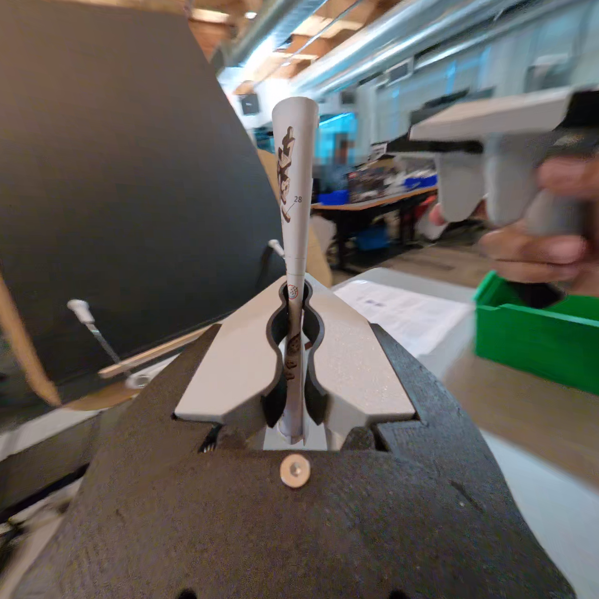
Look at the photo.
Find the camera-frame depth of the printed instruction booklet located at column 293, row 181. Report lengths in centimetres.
about 10.0 cm
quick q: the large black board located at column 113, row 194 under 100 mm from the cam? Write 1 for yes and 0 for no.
0
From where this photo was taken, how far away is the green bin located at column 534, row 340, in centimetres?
about 32.4 cm
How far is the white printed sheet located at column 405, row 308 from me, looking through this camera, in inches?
about 21.5 in
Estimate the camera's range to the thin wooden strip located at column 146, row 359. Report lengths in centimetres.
about 25.1 cm
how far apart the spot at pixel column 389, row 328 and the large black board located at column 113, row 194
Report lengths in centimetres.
about 46.8 cm
